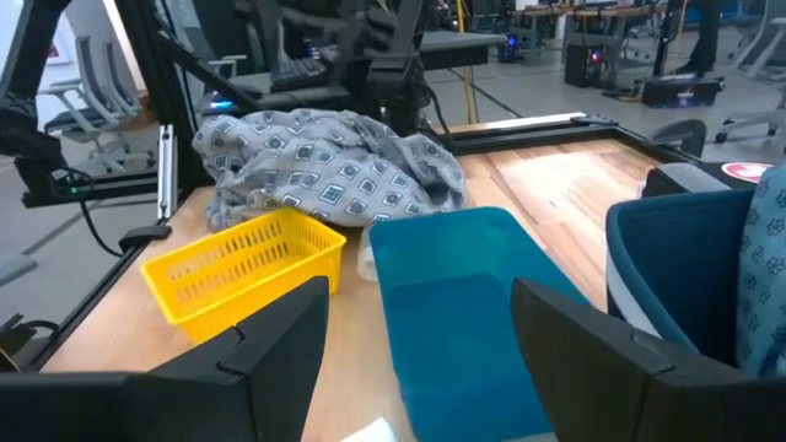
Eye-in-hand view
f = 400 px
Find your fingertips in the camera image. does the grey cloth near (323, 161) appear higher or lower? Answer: higher
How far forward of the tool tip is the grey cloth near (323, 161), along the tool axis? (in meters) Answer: 0.333 meters
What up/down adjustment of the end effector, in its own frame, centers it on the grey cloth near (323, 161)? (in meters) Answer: down: 0.031 meters
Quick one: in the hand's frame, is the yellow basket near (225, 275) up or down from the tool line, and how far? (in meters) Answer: down: 0.125 meters
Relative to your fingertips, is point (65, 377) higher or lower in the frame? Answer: lower
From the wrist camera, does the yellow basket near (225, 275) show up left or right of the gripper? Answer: left
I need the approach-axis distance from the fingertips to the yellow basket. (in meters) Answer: 0.248 meters
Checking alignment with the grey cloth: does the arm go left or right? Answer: left
